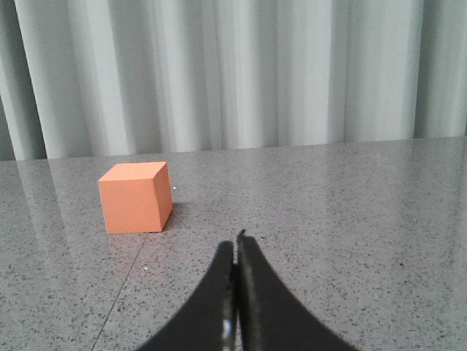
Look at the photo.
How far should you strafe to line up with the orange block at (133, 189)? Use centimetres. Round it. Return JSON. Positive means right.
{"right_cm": -11}
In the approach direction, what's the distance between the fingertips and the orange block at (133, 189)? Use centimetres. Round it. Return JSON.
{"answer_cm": 25}
